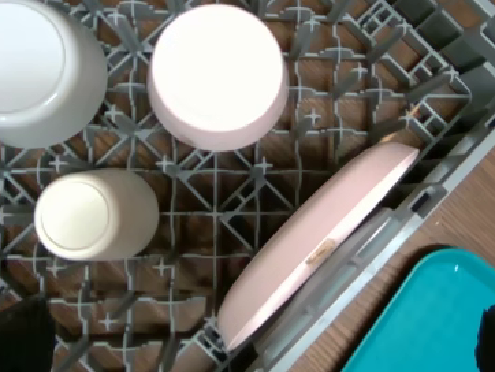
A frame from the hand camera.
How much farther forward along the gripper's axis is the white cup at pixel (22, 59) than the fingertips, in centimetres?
24.4 centimetres
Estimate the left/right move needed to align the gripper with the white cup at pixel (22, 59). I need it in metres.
0.175 metres to the left
